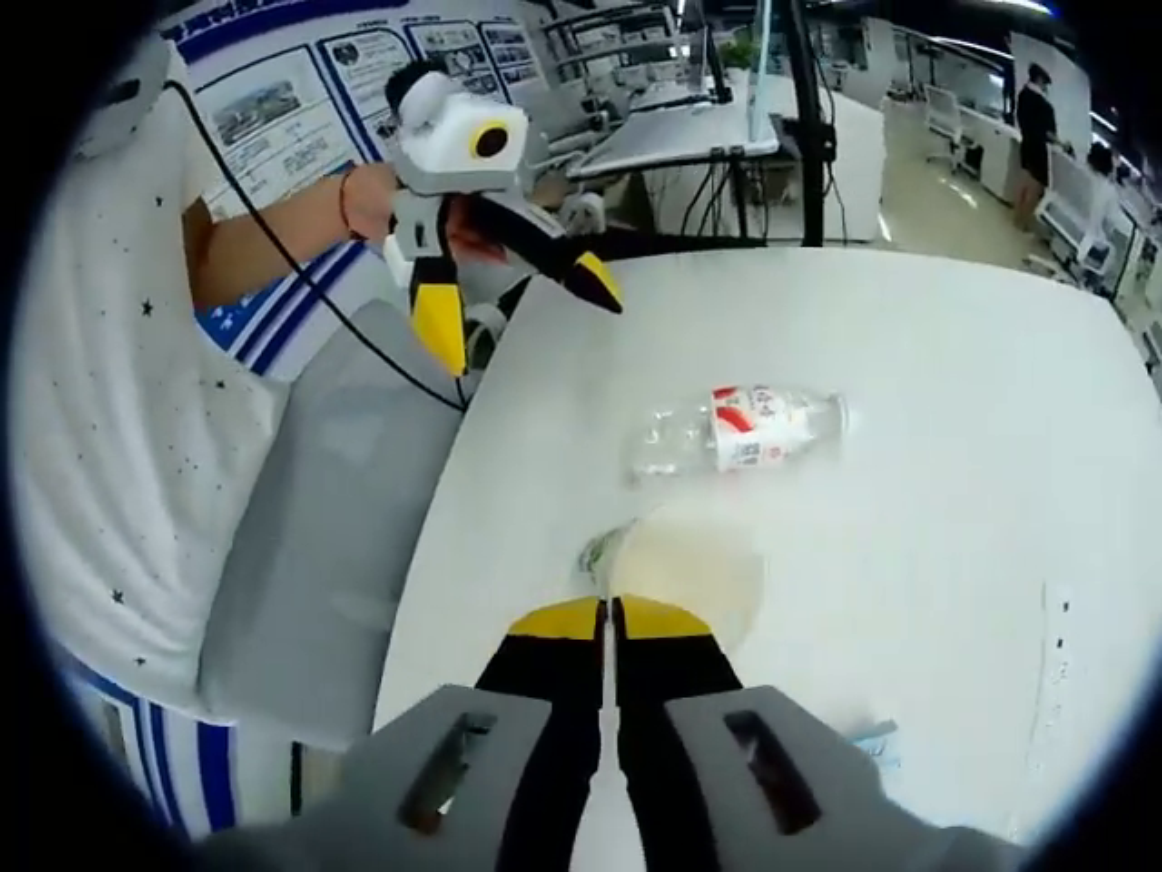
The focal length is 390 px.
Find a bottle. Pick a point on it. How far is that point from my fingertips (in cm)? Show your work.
Where the fingertips would meet: pixel (632, 579), depth ≈ 12.8 cm
Bottle: pixel (739, 427), depth ≈ 24.4 cm
Ahead = object depth - fingertip depth = 24.4 - 12.8 = 11.6 cm
Right of the fingertips ≈ 8.1 cm
Down from the fingertips ≈ -5.2 cm
Distance = √(ahead² + right² + down²) = √(11.6² + 8.1² + (-5.2)²) = 15.1 cm
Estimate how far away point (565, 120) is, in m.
2.781
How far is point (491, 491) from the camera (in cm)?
33.4
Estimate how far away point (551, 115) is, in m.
2.623
